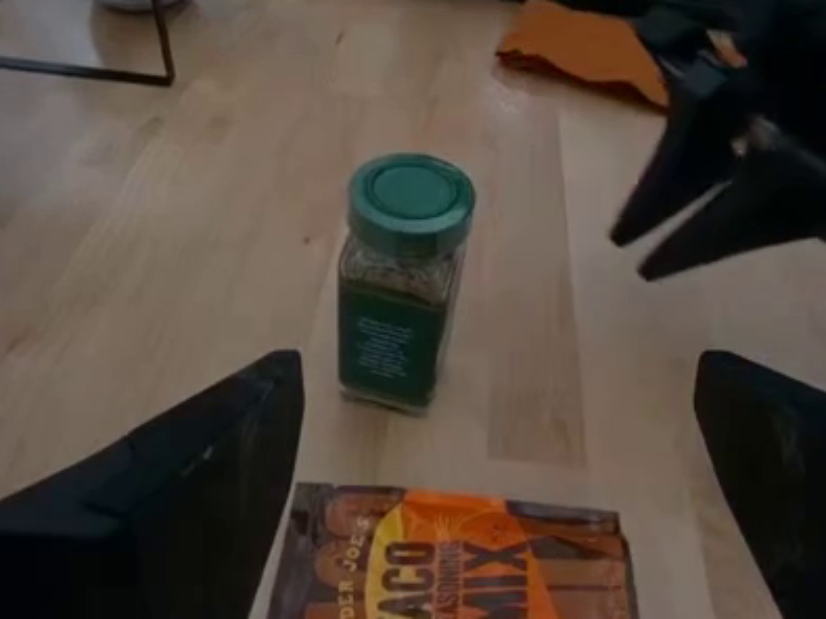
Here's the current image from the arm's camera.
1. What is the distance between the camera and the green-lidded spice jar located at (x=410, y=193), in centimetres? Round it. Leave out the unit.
23
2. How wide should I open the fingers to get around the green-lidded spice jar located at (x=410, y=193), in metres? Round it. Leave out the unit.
0.04
